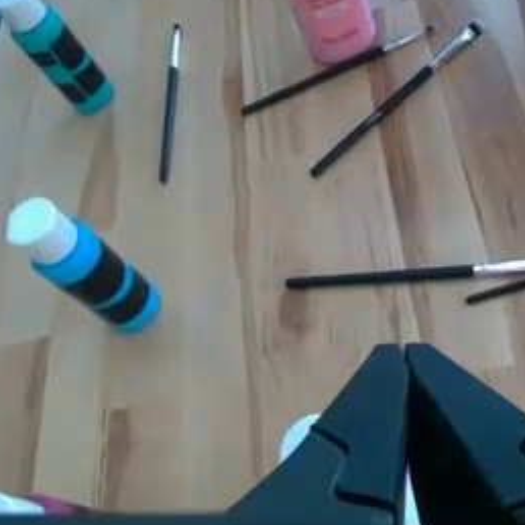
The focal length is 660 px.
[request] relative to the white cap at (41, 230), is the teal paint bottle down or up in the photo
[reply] up
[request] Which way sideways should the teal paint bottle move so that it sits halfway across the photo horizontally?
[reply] right
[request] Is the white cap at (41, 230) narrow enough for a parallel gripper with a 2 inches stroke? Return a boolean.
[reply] true
